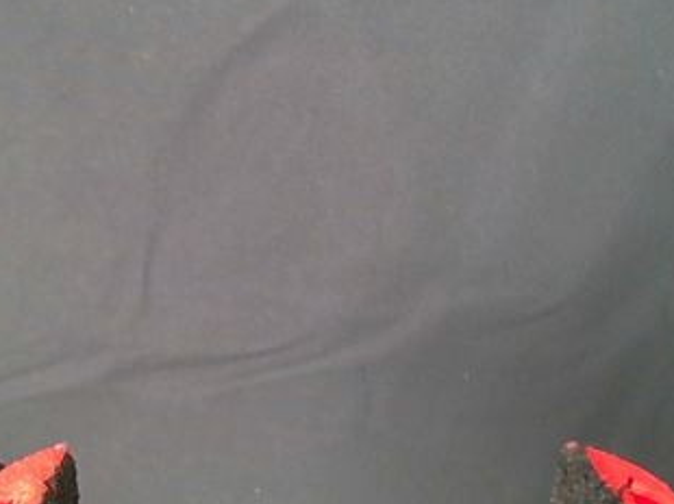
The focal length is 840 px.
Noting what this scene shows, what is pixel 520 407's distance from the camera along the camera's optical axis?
26.0 cm

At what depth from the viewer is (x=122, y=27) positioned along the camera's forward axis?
0.808 ft

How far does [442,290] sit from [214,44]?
0.099 metres

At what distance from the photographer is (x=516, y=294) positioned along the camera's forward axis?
0.252 m

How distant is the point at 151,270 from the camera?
0.867 feet

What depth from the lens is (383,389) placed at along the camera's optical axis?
265 mm

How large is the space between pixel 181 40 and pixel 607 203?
0.426 ft

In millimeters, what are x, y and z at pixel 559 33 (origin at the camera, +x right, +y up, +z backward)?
(59, 58, -233)

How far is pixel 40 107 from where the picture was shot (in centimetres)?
25.5

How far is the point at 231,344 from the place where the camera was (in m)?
0.267

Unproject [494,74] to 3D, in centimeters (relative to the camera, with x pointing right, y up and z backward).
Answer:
(4.3, 4.9, -23.8)

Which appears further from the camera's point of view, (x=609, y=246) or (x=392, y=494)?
(x=392, y=494)

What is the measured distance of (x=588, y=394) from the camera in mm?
257

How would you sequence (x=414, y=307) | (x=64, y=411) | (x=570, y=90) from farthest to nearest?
1. (x=64, y=411)
2. (x=414, y=307)
3. (x=570, y=90)

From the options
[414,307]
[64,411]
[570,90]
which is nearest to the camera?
[570,90]

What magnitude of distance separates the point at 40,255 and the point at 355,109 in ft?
0.370

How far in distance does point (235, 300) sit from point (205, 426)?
0.046 metres

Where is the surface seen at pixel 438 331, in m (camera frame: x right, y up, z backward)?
(0.030, -0.024, -0.258)

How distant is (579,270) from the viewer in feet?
0.814

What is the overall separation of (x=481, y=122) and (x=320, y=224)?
2.15 inches

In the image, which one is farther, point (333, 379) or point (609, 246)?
point (333, 379)

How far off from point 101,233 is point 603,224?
0.151m
